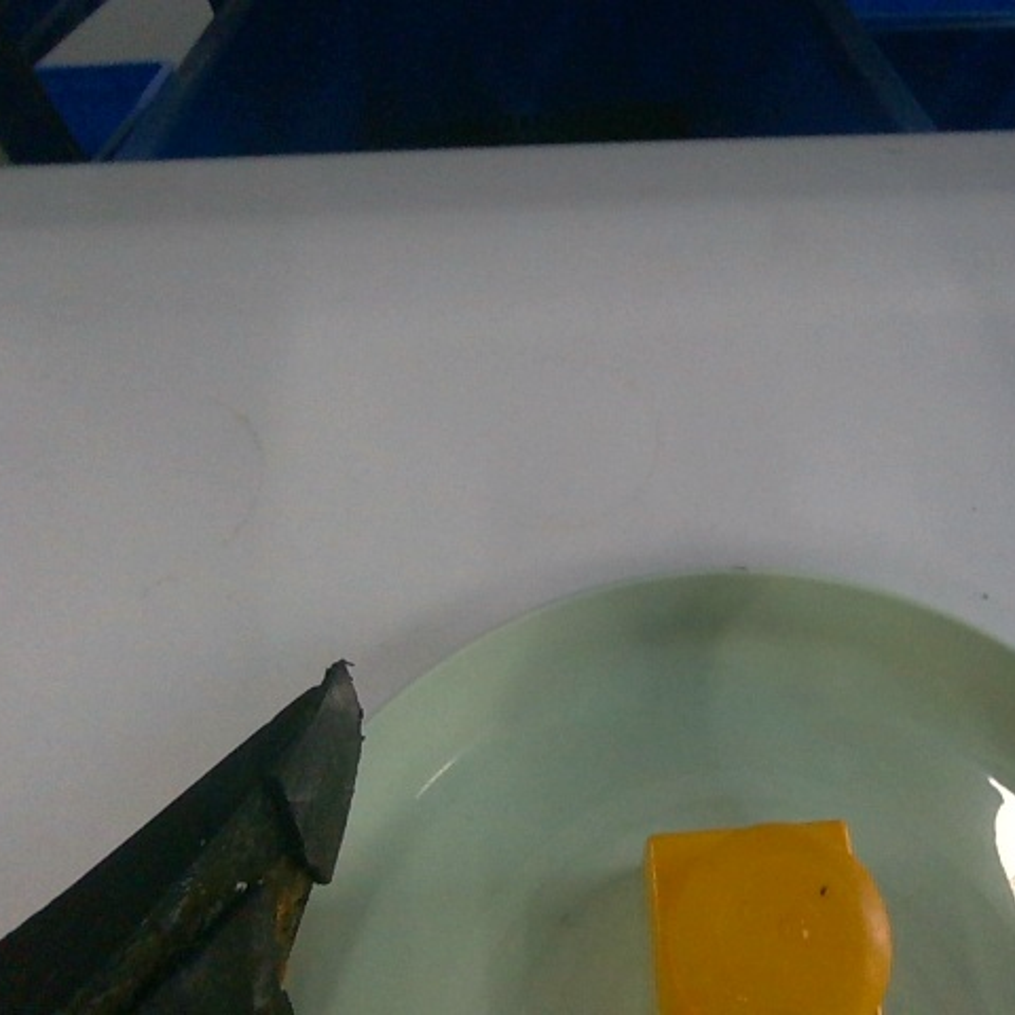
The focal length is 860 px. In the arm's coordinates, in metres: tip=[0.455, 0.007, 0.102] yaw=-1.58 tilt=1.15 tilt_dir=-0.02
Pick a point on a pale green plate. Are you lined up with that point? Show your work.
Pale green plate: pixel (624, 713)
Spot straight below the gripper: (675, 872)
Gap right in the image ≈ -0.009 m
Gap up in the image ≈ 0.027 m
Image right, in the arm's axes = (cos(yaw), sin(yaw)) = (cos(-1.58), sin(-1.58)) = (-0.009, -1.000)
Image up, in the arm's axes = (-sin(yaw), cos(yaw)) = (1.000, -0.009)
Move = gap right × image right + gap up × image up = -0.009 × (-0.009, -1.000) + 0.027 × (1.000, -0.009) = (0.027, 0.009) m
Target = tip + move = (0.455, 0.007) + (0.027, 0.009) = (0.482, 0.016) m
Length of the move = √(0.027² + 0.009²) = 0.028 m
Lined up (within 0.02 m)? 0.028 ≥ 0.02, so no
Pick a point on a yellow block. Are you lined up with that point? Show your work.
Yellow block: pixel (770, 925)
Spot straight below the gripper: (675, 872)
Gap right in the image ≈ 0.008 m
Gap up in the image ≈ -0.019 m
Image right, in the arm's axes = (cos(yaw), sin(yaw)) = (cos(-1.58), sin(-1.58)) = (-0.009, -1.000)
Image up, in the arm's axes = (-sin(yaw), cos(yaw)) = (1.000, -0.009)
Move = gap right × image right + gap up × image up = 0.008 × (-0.009, -1.000) + (-0.019) × (1.000, -0.009) = (-0.019, -0.008) m
Target = tip + move = (0.455, 0.007) + (-0.019, -0.008) = (0.436, -0.001) m
Length of the move = √((-0.019)² + (-0.008)²) = 0.021 m
Lined up (within 0.02 m)? 0.021 ≥ 0.02, so no
